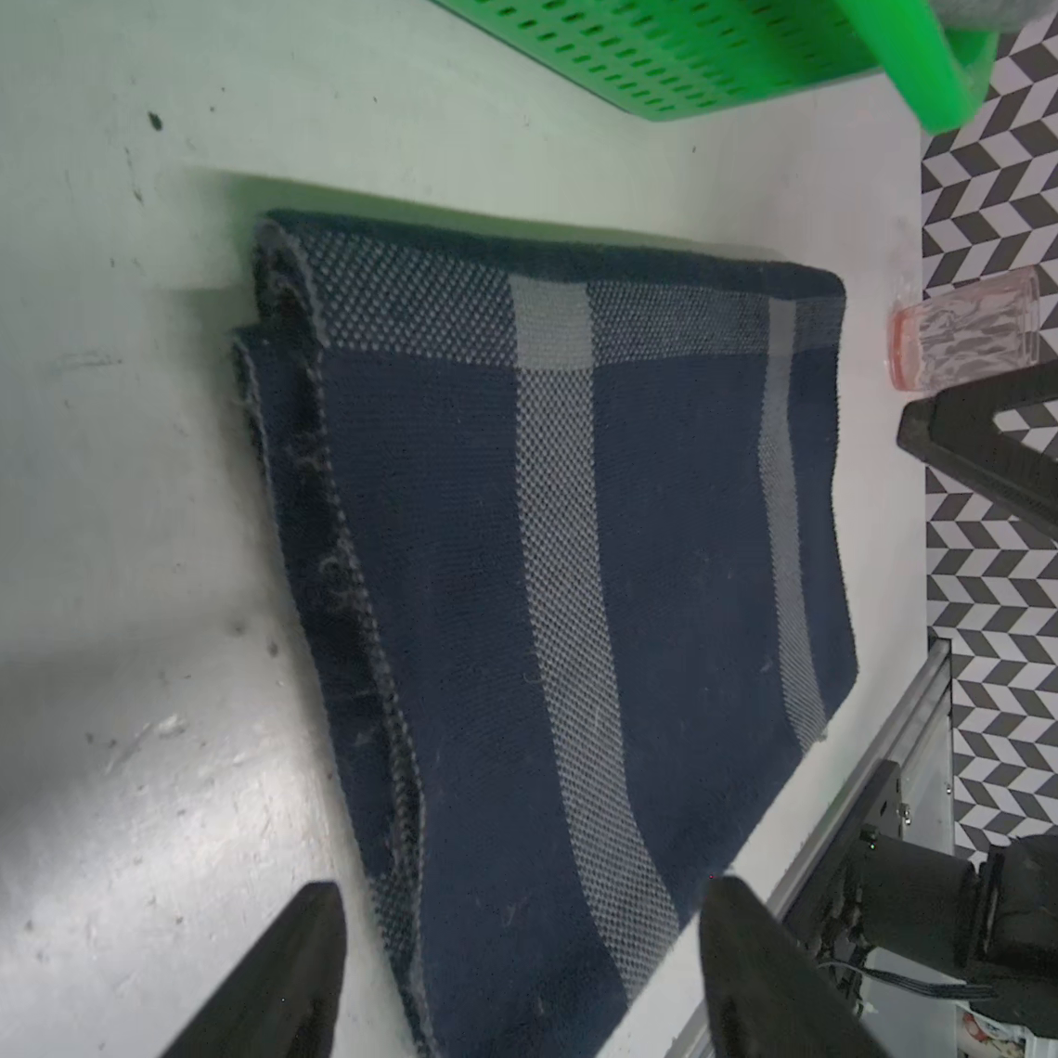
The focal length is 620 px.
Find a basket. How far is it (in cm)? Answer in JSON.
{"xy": [684, 31], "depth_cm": 17.0}
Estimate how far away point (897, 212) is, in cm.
49.5
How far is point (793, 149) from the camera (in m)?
0.361
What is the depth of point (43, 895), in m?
0.114
